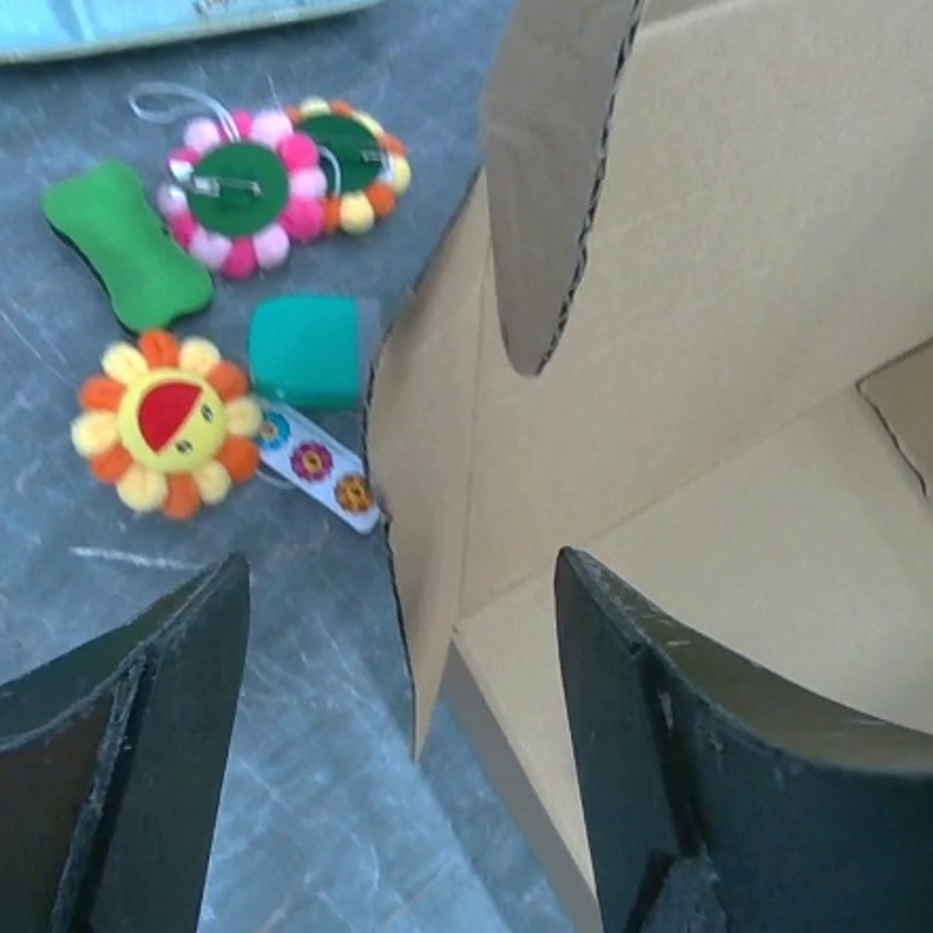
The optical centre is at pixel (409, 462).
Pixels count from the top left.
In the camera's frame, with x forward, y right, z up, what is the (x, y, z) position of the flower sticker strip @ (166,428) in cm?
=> (30.4, -8.9, 1.2)
